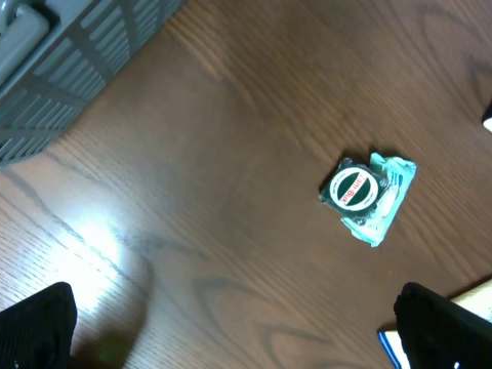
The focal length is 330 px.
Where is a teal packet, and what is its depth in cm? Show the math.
Location: (364, 191)
Opposite edges: (347, 226), (381, 157)
Apparent size = √((381 - 347)² + (226 - 157)²) = 77 px
Actual size ≈ 10.1 cm
Distance = focal length · actual size / apparent size = 330 · 10.1 / 77 = 43.3 cm
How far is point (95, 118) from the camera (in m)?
0.378
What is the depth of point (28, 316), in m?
0.076
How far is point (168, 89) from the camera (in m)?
0.390
